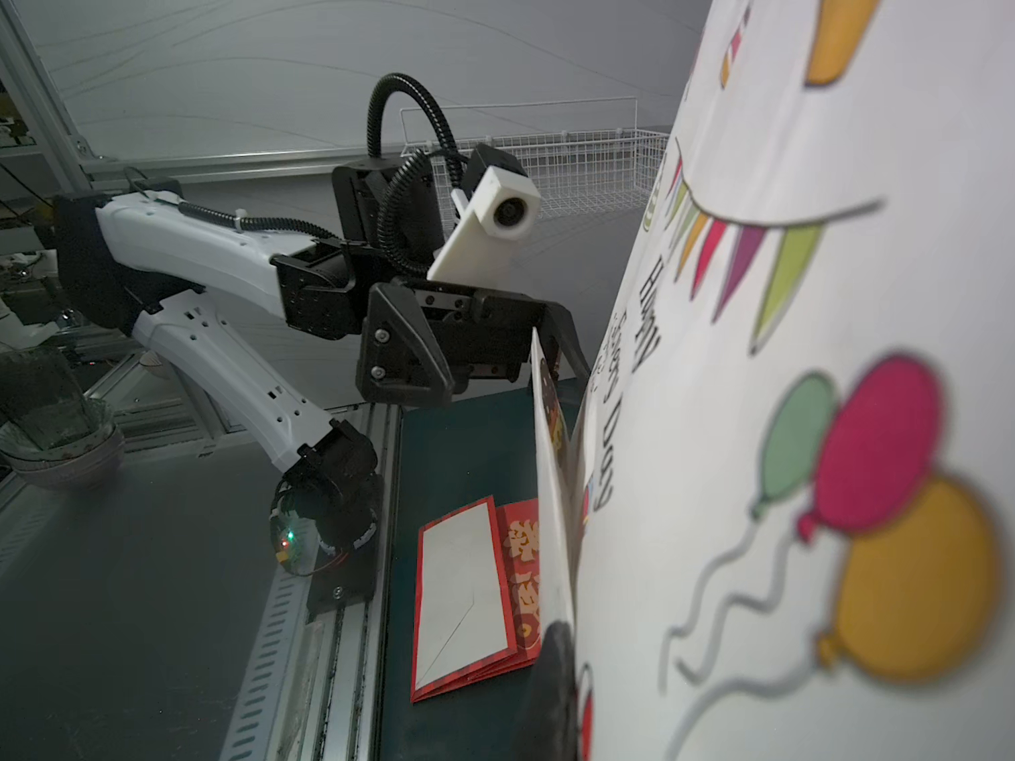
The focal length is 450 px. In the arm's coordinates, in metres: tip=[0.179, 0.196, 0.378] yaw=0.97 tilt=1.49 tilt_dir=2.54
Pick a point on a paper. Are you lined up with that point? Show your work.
Paper: pixel (465, 635)
Where the gripper would land if lowered vertically: (571, 649)
Error right in the image ≈ -0.104 m
Error up in the image ≈ 0.219 m
Image right, in the arm's axes = (cos(yaw), sin(yaw)) = (cos(0.97), sin(0.97)) = (0.565, 0.825)
Image up, in the arm's axes = (-sin(yaw), cos(yaw)) = (-0.825, 0.565)
Move = error right × image right + error up × image up = -0.104 × (0.565, 0.825) + 0.219 × (-0.825, 0.565) = (-0.239, 0.038) m
Goal = tip + move = (0.179, 0.196) + (-0.239, 0.038) = (-0.060, 0.234) m
Length of the move = √((-0.239)² + 0.038²) = 0.242 m
Lined up (within 0.02 m)? 0.242 ≥ 0.02, so no
